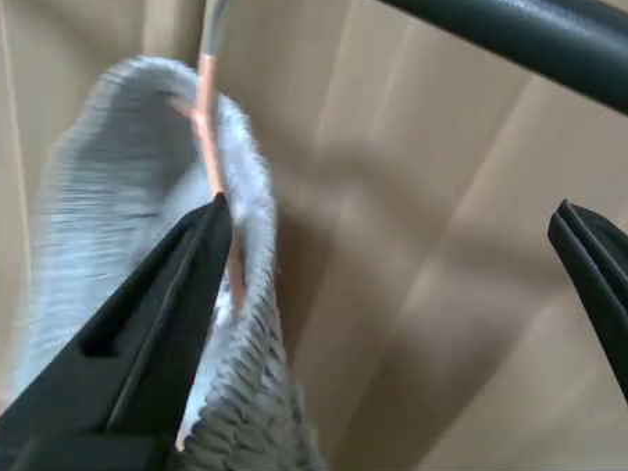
How far is the point at (393, 142) from me, looking through this camera in cm? A rough figure will do. Use a full sentence.
Answer: The point at (393, 142) sits 39 centimetres from the camera.
How far into the scene is the point at (455, 132), counting from the camera in cm? A rough figure will do. Use a full sentence.
Answer: The camera is separated from the point at (455, 132) by 36 centimetres.
How much distance lies between the point at (352, 54) and the point at (445, 168), point to point in cm? A rough figure will do. Use a full sentence.
Answer: From the point at (352, 54) to the point at (445, 168) it is 12 centimetres.
Estimate the true distance between the point at (452, 143) and the point at (393, 142). I need it in cm. A rough figure will do. Use a full sentence.
Answer: distance from the point at (452, 143) to the point at (393, 142) is roughly 5 centimetres
How far away does the point at (445, 168) sit from the point where this was shot in cm? A rough figure will do. Use a full sentence.
Answer: The distance from the camera to the point at (445, 168) comes out to 38 centimetres.
depth from camera for the point at (371, 154)
I need it in cm. A rough figure will do. Use a full sentence.
Answer: Along the camera's viewing axis, the point at (371, 154) is 40 centimetres out.
Find the distance between the point at (352, 54) and the camera. I need it in cm. A rough figure will do. Use a full sentence.
Answer: The point at (352, 54) is at a depth of 36 centimetres.
